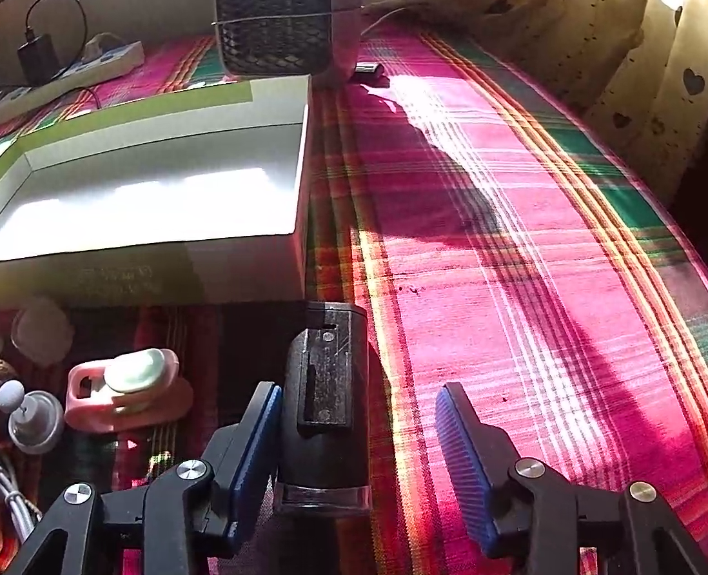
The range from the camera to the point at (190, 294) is 14.2 centimetres.
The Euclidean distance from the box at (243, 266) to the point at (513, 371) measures 10.2 centimetres.
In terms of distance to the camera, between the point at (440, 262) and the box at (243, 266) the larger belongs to the point at (440, 262).
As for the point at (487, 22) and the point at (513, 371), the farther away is the point at (487, 22).
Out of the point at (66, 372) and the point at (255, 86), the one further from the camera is the point at (255, 86).
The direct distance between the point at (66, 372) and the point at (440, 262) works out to 16.5 centimetres.
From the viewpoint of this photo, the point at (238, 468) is 7.7 centimetres away.
